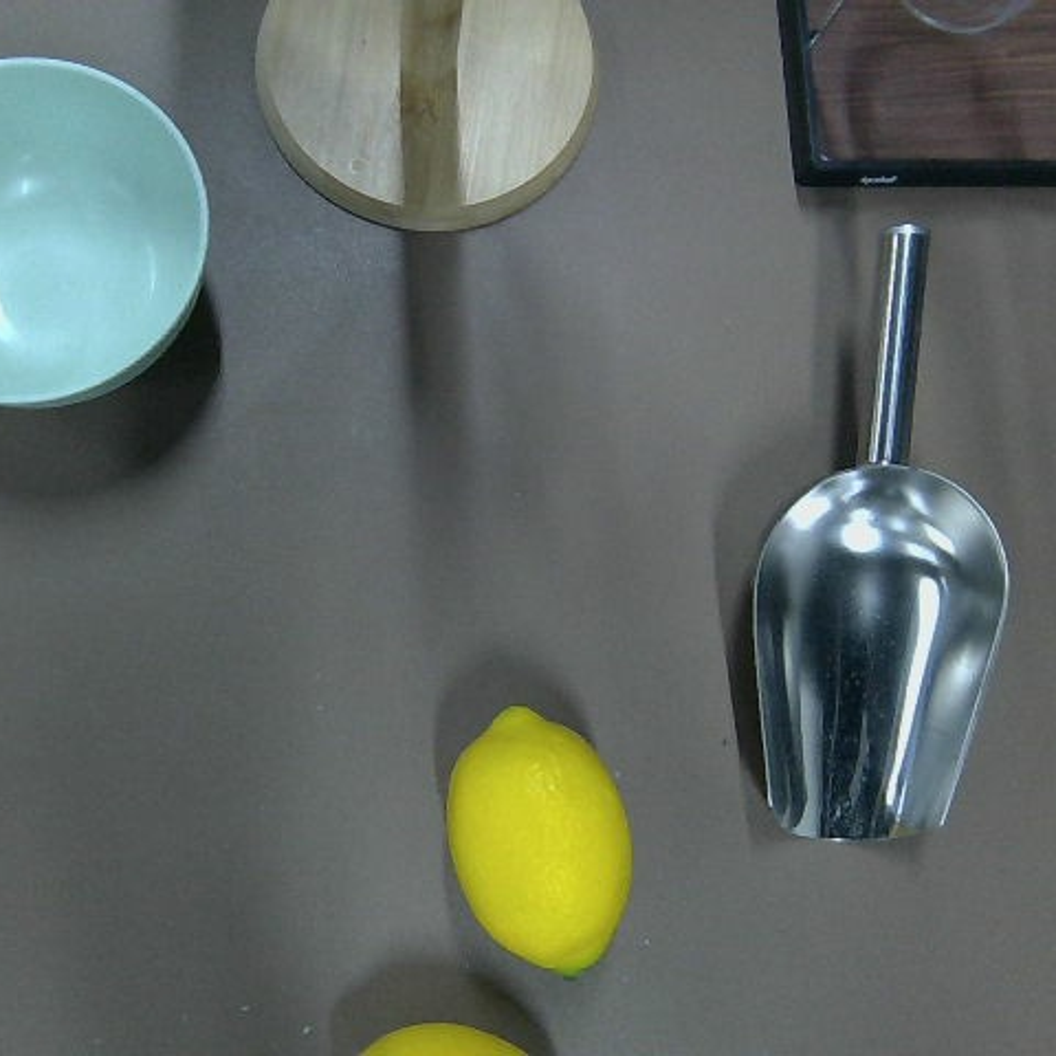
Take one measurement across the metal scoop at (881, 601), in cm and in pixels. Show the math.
True span ≈ 22.3 cm
Edges: (881, 262), (881, 837)
Span in pixels = 837 − 262 = 575 px
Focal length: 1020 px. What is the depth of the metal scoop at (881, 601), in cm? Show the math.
Depth = focal length × true span ÷ span in pixels = 1020 × 22.3 ÷ 575 = 39.6 cm
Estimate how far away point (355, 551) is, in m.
0.414
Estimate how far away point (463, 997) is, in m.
0.388
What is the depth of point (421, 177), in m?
0.433
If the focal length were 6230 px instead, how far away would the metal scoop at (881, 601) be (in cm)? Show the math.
Depth = focal length × true span ÷ span in pixels = 6230 × 22.3 ÷ 575 = 241.6 cm
